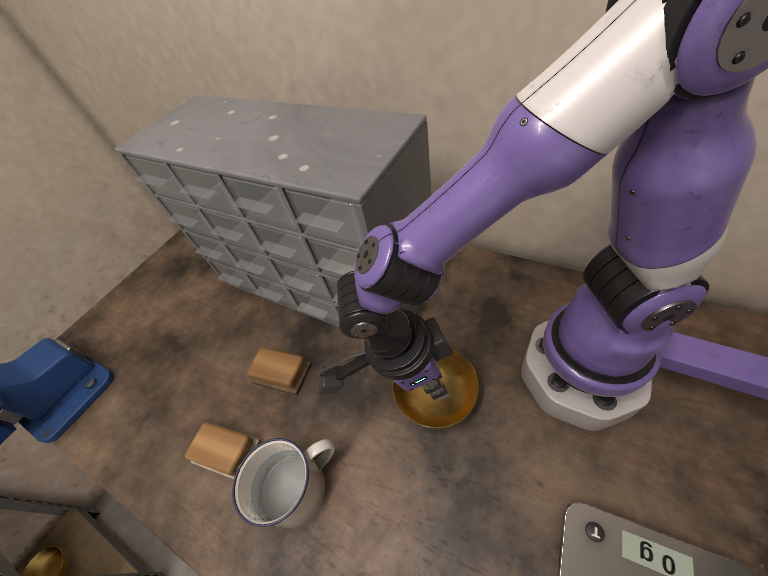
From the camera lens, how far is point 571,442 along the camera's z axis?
0.433 m

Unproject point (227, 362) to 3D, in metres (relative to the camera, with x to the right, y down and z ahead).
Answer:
(-0.267, 0.127, 0.587)

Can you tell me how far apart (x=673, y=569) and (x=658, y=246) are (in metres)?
0.333

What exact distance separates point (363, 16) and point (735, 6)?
43.6cm

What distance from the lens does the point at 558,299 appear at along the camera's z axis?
0.562 metres

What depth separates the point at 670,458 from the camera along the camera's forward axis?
40.7 cm

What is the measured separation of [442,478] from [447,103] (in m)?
0.501

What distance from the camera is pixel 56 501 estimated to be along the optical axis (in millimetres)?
1198

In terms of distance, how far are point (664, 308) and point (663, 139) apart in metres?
0.158

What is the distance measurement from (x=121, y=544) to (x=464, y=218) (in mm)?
1720

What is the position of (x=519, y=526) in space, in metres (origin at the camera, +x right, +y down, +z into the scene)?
(0.154, 0.271, 0.390)

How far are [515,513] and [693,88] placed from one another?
42.8 centimetres

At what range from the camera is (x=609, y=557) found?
0.349m

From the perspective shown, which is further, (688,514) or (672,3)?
(688,514)

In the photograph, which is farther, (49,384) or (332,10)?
(49,384)

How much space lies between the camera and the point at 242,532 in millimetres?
429

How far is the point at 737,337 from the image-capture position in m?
0.481

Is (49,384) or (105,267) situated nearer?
(49,384)

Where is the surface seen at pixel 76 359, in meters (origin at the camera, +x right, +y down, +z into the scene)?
(-0.517, 0.120, 0.577)

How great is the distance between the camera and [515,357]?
0.513 meters

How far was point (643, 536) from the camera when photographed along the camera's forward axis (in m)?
0.355

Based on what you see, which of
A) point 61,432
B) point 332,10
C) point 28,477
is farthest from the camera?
point 28,477

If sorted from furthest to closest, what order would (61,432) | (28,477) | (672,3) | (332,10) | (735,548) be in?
(28,477)
(61,432)
(332,10)
(735,548)
(672,3)
